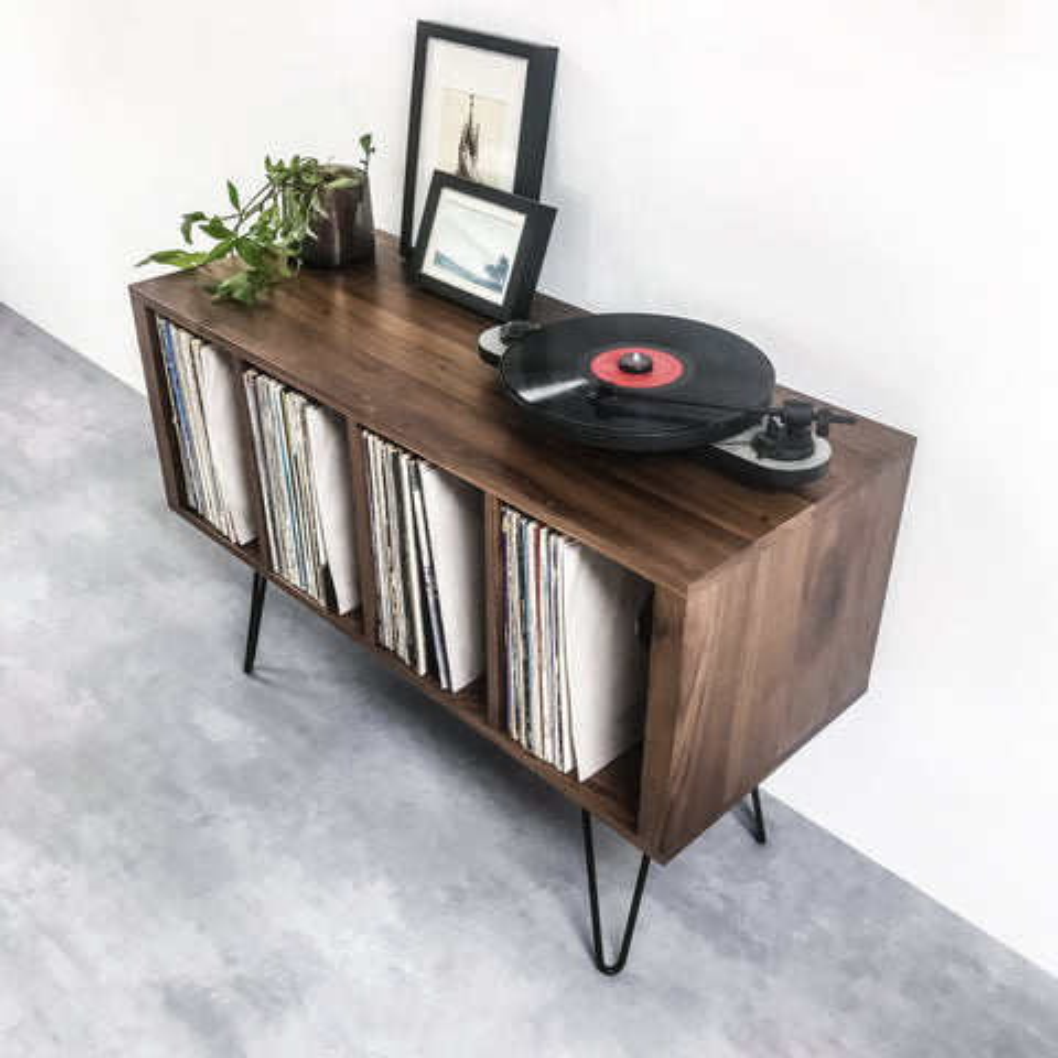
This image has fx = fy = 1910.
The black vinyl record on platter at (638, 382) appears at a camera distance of 201cm.
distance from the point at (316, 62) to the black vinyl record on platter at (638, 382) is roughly 82cm
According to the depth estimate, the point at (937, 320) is 199cm from the camera.
